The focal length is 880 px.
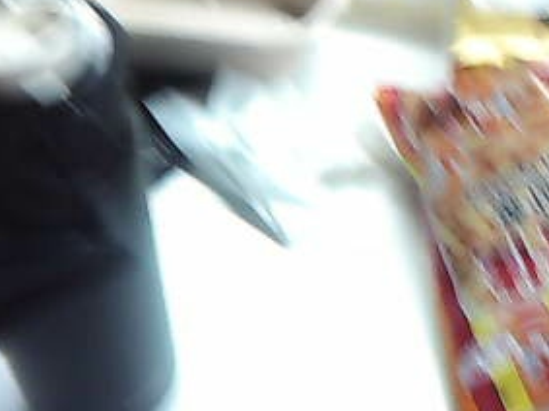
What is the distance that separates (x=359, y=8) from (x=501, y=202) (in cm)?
22.0

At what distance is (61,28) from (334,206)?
0.791 feet

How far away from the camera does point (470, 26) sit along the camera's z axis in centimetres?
47.8

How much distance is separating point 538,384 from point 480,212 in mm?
78

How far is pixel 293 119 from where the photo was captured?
1.590 ft

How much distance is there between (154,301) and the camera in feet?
1.140

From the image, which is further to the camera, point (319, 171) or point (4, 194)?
point (319, 171)

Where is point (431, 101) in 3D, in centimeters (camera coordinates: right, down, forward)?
(7.8, -5.2, 43.4)

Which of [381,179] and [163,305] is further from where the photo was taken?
[381,179]

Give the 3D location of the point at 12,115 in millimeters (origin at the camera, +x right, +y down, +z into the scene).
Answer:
(-70, -25, 246)

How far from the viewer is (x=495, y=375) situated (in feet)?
1.240

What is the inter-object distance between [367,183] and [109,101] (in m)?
0.239

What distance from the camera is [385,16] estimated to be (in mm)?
561

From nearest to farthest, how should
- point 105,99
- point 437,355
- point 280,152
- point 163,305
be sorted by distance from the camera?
point 105,99 → point 163,305 → point 437,355 → point 280,152

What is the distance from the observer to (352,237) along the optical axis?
456 mm

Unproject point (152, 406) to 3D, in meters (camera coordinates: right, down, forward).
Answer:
(-0.051, 0.085, 0.392)

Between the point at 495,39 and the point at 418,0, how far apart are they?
0.321ft

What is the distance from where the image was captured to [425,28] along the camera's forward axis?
0.556 metres

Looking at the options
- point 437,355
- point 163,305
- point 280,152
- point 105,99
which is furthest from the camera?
point 280,152

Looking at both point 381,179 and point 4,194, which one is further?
point 381,179

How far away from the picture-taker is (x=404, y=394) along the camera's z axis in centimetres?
39.8

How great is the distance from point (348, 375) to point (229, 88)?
0.181 metres

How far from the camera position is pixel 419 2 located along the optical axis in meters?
0.550
